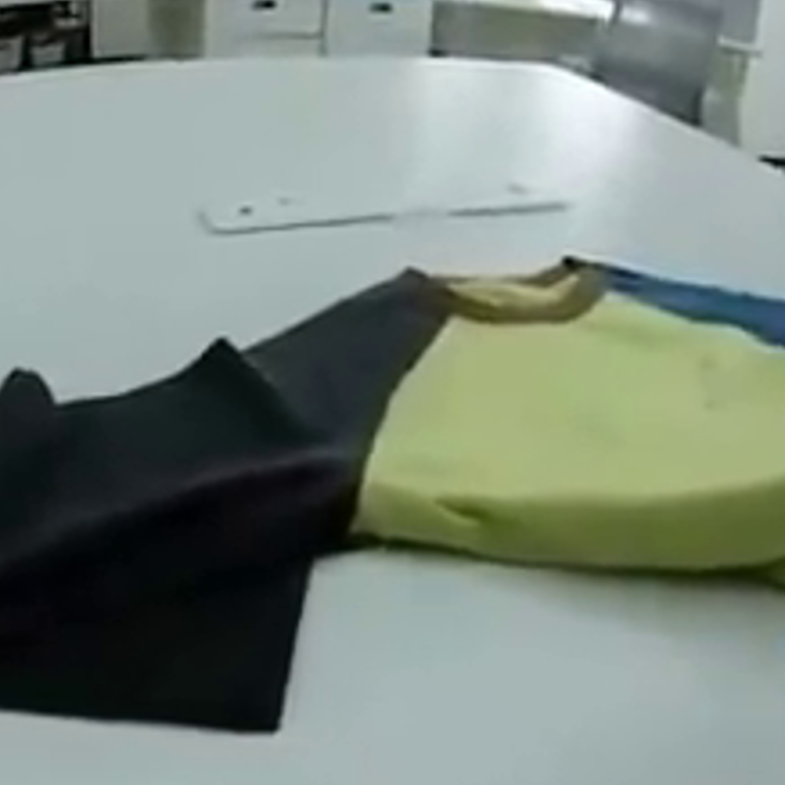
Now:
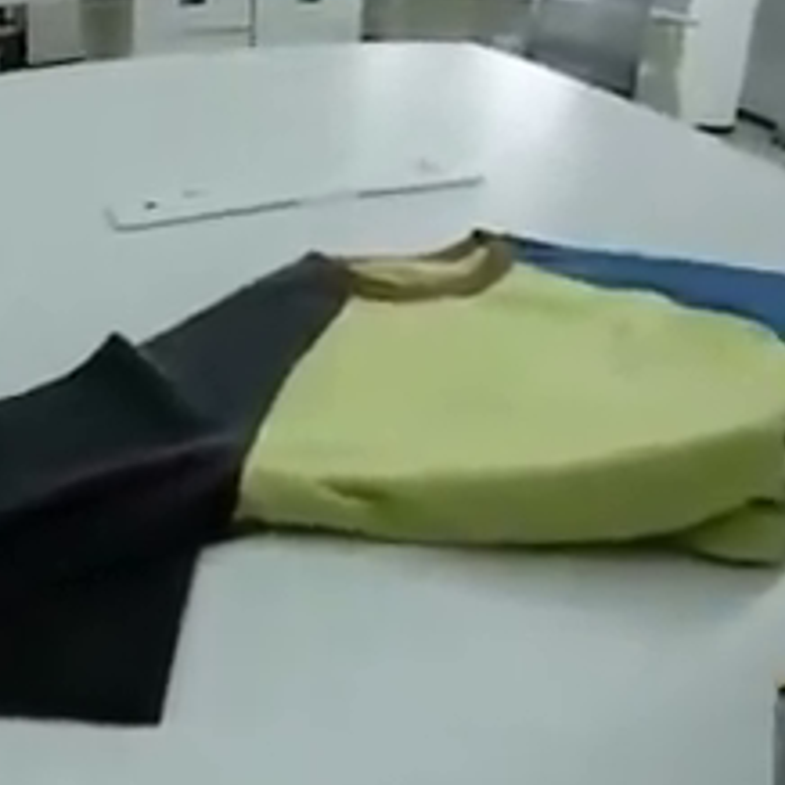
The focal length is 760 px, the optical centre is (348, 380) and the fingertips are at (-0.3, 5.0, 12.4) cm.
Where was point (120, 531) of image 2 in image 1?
[239, 538]
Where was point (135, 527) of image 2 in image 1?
[252, 535]
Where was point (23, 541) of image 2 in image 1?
[138, 544]
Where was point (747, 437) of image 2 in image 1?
out of view
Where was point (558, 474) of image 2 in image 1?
[658, 503]
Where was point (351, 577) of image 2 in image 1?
[460, 595]
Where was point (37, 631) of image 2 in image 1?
[151, 635]
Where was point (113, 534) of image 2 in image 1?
[232, 541]
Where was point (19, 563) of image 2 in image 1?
[133, 565]
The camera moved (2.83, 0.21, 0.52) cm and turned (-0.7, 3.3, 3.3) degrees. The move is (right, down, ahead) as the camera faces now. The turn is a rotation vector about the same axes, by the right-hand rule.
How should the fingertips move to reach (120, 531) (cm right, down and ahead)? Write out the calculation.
Match in image 1: (239, 538)
Lens distortion: too large to triangulate
Depth ≈ 24.9 cm
Right of the camera ≈ -7.8 cm
Down from the camera ≈ 5.2 cm
Offset = (right, down, depth) - fingertips = (-7.8, 5.2, 24.9) - (-0.3, 5.0, 12.4) = (-7.5, 0.2, 12.5) cm
Between the fingers? no
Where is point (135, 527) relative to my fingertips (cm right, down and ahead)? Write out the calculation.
Match in image 1: (252, 535)
Lens distortion: too large to triangulate
Depth ≈ 25.1 cm
Right of the camera ≈ -7.4 cm
Down from the camera ≈ 5.1 cm
Offset = (right, down, depth) - fingertips = (-7.4, 5.1, 25.1) - (-0.3, 5.0, 12.4) = (-7.1, 0.1, 12.7) cm
Between the fingers? no
